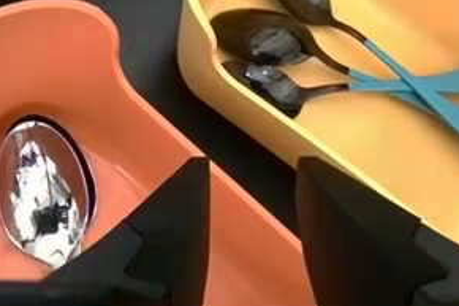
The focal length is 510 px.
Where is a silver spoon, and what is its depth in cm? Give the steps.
Position in the image: (43, 191)
Endpoints: (45, 122), (45, 262)
Apparent span = 262 - 122 = 140 px
Physical span ≈ 5.4 cm
Distance = focal length × physical span / apparent span = 510 × 5.4 / 140 = 19.7 cm
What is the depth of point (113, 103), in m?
0.197
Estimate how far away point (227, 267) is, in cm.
22.1
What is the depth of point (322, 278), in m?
0.088
